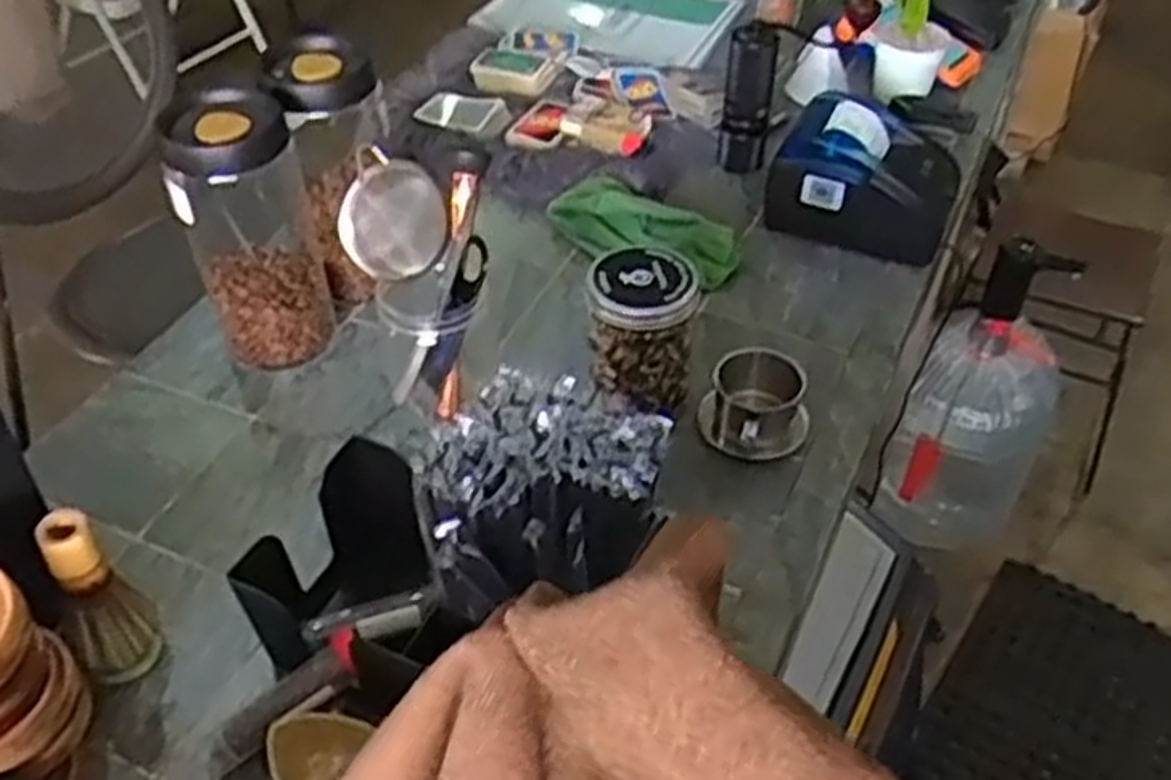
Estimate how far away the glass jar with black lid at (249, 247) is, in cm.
92.6
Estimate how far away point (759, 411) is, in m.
0.867
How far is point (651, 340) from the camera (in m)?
0.854
